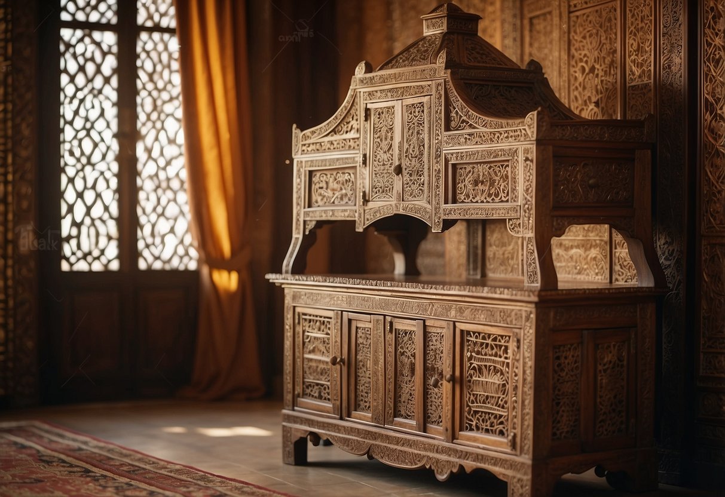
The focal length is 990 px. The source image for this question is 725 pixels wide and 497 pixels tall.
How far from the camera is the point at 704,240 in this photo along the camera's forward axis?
4.68 m

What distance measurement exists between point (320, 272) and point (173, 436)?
6.52 ft

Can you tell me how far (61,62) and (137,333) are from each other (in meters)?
2.01

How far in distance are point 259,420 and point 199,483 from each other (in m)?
1.82

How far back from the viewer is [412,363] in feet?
15.6

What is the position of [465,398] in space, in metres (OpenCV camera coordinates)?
(0.46, 0.67, 4.47)

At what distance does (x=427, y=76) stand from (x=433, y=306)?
1.11m

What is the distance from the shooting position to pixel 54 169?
22.9 ft

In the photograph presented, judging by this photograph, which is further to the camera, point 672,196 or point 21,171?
point 21,171

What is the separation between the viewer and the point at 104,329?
7.14 m

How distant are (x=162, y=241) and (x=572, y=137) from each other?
12.8 feet

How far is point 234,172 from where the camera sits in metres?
7.32

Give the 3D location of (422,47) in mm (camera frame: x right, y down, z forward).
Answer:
(301, -1003, 4953)

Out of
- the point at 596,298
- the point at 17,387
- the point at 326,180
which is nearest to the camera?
the point at 596,298

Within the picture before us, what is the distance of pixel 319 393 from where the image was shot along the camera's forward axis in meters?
5.30

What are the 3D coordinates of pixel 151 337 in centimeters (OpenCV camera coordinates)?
(-155, 65, 730)

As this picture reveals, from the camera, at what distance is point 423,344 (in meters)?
4.67

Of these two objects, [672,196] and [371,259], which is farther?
[371,259]

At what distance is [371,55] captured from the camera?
7.28m

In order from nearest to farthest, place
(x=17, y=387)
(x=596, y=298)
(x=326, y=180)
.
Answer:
(x=596, y=298) < (x=326, y=180) < (x=17, y=387)

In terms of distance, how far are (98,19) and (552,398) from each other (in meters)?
4.63

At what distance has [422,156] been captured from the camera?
4.77 meters

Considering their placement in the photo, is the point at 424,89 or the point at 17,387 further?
the point at 17,387
